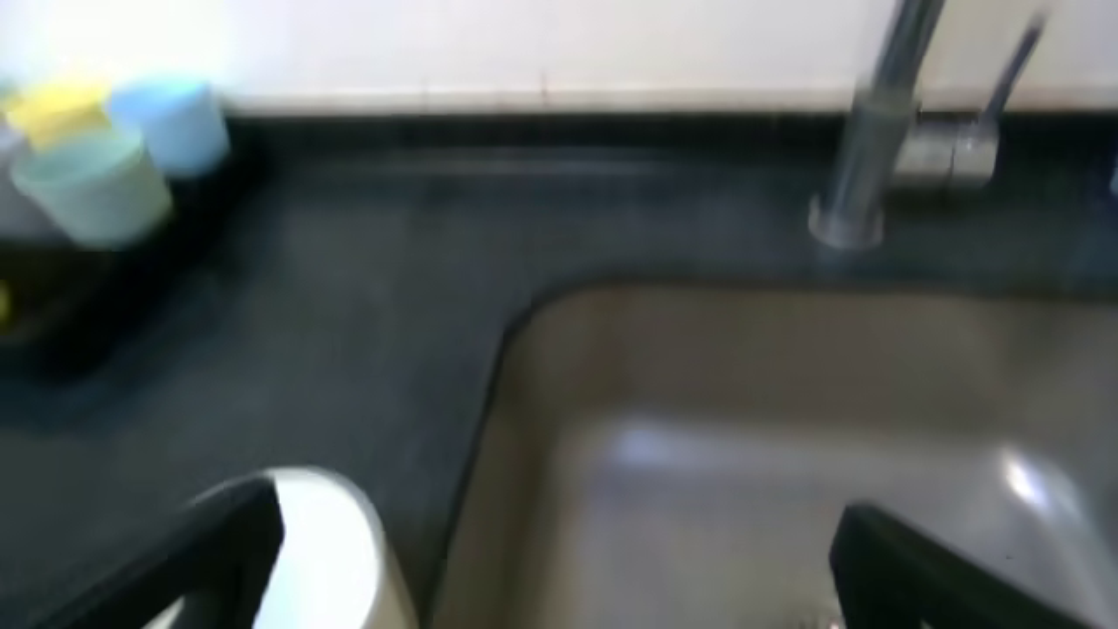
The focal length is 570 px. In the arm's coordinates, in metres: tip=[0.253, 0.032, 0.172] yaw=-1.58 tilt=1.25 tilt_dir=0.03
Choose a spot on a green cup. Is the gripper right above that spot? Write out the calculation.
Green cup: at (91, 177)
Where the gripper would land: below the image
Offset right in the image ≈ -0.304 m
Offset up in the image ≈ 0.257 m
Image right, in the arm's axes = (cos(yaw), sin(yaw)) = (cos(-1.58), sin(-1.58)) = (-0.009, -1.000)
Image up, in the arm's axes = (-sin(yaw), cos(yaw)) = (1.000, -0.009)
Move = offset right × image right + offset up × image up = -0.304 × (-0.009, -1.000) + 0.257 × (1.000, -0.009) = (0.260, 0.302) m
Goal = tip + move = (0.253, 0.032) + (0.260, 0.302) = (0.513, 0.334) m
Length of the move = √(0.260² + 0.302²) = 0.399 m
Lined up (within 0.02 m)? 0.399 ≥ 0.02, so no
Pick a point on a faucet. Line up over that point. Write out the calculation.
Faucet: at (937, 154)
Where the gripper would land: below the image
Offset right in the image ≈ 0.212 m
Offset up in the image ≈ 0.270 m
Image right, in the arm's axes = (cos(yaw), sin(yaw)) = (cos(-1.58), sin(-1.58)) = (-0.009, -1.000)
Image up, in the arm's axes = (-sin(yaw), cos(yaw)) = (1.000, -0.009)
Move = offset right × image right + offset up × image up = 0.212 × (-0.009, -1.000) + 0.270 × (1.000, -0.009) = (0.268, -0.214) m
Goal = tip + move = (0.253, 0.032) + (0.268, -0.214) = (0.521, -0.182) m
Length of the move = √(0.268² + (-0.214)²) = 0.343 m
Already lined up (within 0.02 m)? 0.343 ≥ 0.02, so no
